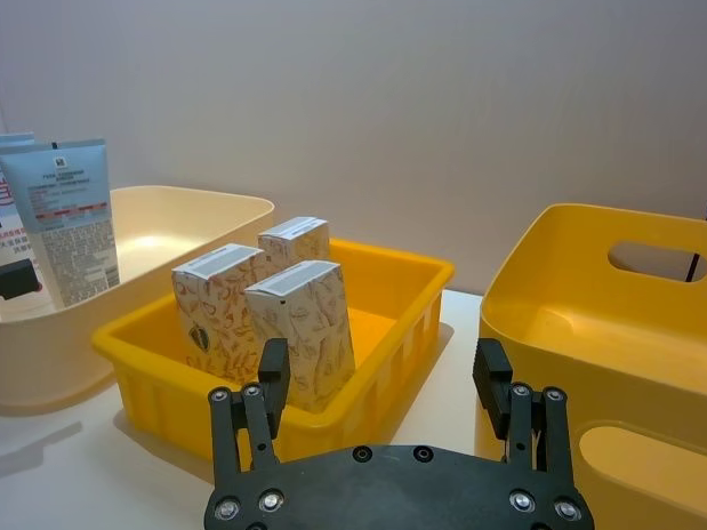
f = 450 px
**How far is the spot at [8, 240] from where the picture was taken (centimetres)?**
38.3 cm

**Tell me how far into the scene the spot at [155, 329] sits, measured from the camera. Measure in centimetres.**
32.4 cm

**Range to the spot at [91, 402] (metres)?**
0.332 m

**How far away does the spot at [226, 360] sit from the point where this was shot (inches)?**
12.6 in

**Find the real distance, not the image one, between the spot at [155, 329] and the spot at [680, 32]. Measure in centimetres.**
47.9 cm

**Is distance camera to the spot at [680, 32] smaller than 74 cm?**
Yes

